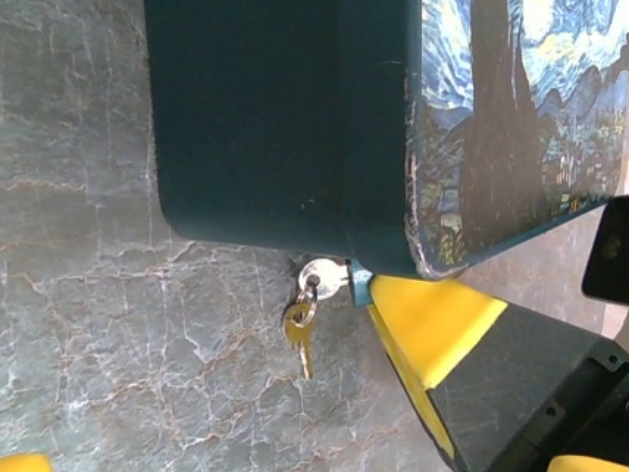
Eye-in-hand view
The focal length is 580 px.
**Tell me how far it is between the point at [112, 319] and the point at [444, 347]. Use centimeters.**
9.5 cm.

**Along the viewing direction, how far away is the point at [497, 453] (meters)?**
0.175 m.

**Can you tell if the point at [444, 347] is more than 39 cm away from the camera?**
Nope.

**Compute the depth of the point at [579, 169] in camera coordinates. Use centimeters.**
18.3 cm.

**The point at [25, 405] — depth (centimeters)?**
12.3 cm.

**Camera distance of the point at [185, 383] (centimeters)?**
16.0 cm.

